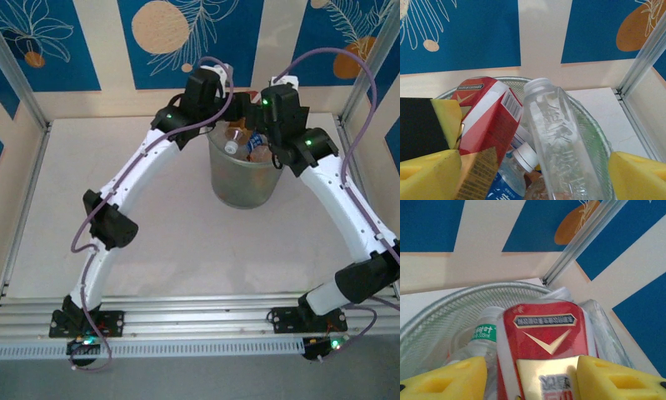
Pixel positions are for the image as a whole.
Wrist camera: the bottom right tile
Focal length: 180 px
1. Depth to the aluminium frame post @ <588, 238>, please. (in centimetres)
58.1 cm
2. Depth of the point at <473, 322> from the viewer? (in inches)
7.7 in
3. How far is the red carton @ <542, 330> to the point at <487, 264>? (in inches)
16.5 in
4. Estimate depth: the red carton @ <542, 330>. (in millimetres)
104 mm
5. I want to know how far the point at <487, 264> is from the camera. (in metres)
0.488 m
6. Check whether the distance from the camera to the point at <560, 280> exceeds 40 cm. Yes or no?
Yes
